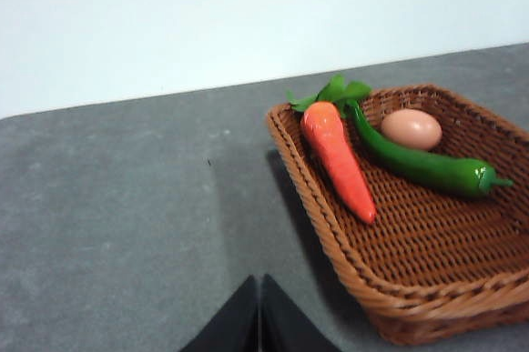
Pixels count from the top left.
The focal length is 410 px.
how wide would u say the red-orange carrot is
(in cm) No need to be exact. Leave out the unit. 3
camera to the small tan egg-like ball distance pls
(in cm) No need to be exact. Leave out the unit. 41
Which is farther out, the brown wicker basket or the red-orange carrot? red-orange carrot
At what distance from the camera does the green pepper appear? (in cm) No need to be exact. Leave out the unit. 33
